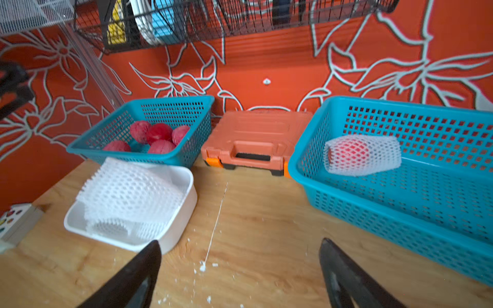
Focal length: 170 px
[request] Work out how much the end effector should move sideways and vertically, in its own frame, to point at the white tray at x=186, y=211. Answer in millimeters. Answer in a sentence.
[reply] It's 110 mm left and 165 mm down in the gripper's frame.
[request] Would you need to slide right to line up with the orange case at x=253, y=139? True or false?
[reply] true
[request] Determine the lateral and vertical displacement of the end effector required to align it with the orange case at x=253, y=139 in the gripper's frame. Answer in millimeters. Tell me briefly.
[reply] Move 27 mm right and 79 mm down.
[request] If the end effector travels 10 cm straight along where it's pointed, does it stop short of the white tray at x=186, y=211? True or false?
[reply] true
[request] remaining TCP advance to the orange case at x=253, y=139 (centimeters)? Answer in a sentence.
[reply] The approach depth from the fingertips to the orange case at x=253, y=139 is about 32.8 cm.
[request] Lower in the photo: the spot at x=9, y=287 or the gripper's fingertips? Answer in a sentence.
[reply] In the photo, the spot at x=9, y=287 appears lower than the gripper's fingertips.
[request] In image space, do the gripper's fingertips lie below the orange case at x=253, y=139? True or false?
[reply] True.
